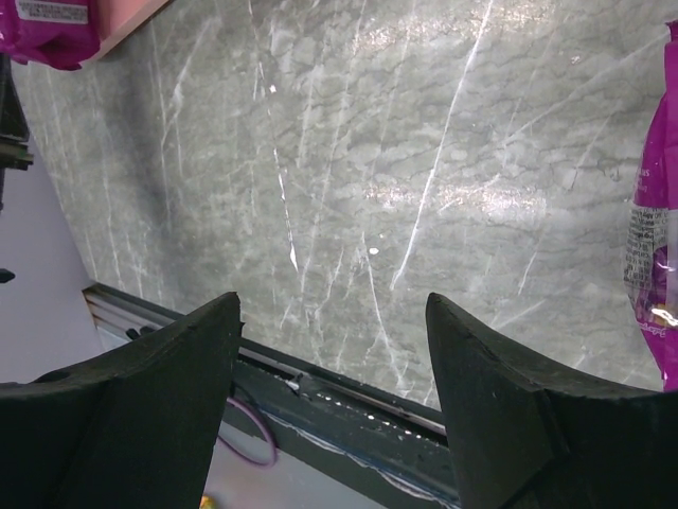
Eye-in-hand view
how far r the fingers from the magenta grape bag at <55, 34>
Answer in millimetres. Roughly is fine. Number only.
360
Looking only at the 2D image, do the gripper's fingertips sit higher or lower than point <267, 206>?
lower
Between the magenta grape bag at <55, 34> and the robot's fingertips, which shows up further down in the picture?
the robot's fingertips
